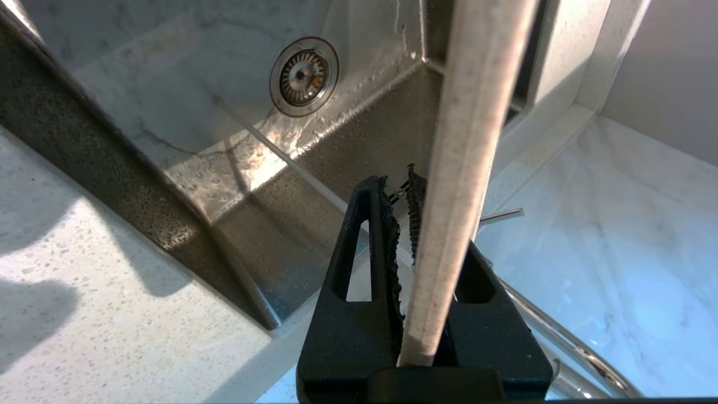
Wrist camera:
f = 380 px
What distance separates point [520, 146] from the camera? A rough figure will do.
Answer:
Maybe 63 cm.
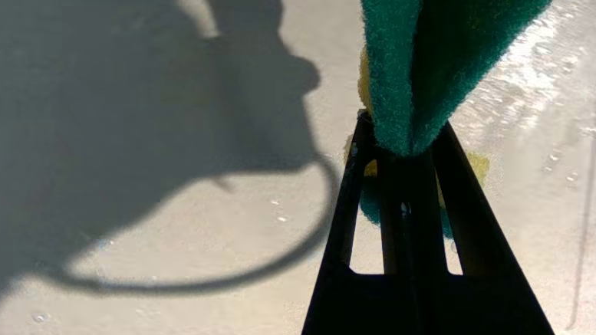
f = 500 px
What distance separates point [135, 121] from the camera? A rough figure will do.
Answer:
Maybe 24 cm.
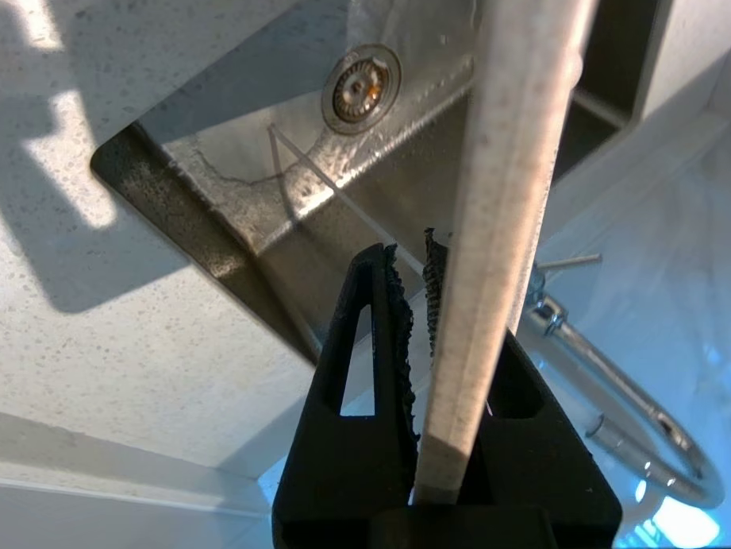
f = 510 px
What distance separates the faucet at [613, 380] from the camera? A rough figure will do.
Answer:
Maybe 55 cm.
